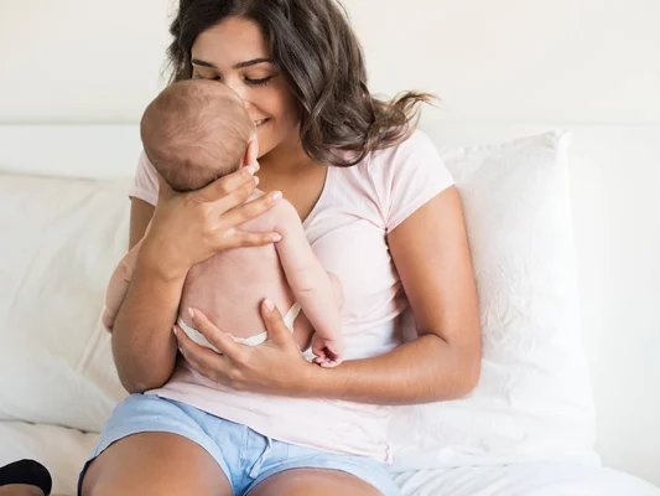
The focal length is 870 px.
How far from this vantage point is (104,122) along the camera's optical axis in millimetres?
2150

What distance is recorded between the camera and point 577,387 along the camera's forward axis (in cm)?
146

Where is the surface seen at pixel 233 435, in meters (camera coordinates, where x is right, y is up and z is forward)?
(-0.14, -0.26, 1.24)

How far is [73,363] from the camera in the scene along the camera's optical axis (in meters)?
1.71

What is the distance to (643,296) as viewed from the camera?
1.59 meters

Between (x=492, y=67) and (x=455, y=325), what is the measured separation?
70 centimetres

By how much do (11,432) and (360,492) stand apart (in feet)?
2.63

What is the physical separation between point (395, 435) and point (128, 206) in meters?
0.78

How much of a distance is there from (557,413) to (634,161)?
1.66 feet

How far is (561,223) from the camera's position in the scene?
4.92ft

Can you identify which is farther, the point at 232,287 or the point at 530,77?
the point at 530,77

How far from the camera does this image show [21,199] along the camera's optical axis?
1929mm

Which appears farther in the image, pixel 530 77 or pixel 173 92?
pixel 530 77

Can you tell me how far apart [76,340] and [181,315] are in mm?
541

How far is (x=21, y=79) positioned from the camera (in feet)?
7.30

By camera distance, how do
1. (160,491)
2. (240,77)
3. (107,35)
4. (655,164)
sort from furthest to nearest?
1. (107,35)
2. (655,164)
3. (240,77)
4. (160,491)

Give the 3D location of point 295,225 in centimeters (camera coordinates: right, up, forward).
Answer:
(-5, 3, 122)

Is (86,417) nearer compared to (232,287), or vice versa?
(232,287)

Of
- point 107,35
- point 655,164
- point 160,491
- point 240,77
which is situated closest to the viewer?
point 160,491

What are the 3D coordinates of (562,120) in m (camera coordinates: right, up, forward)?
(0.48, 0.26, 1.79)

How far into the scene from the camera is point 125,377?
134cm

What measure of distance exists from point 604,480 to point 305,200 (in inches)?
25.2

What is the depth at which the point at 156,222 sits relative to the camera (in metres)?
1.28
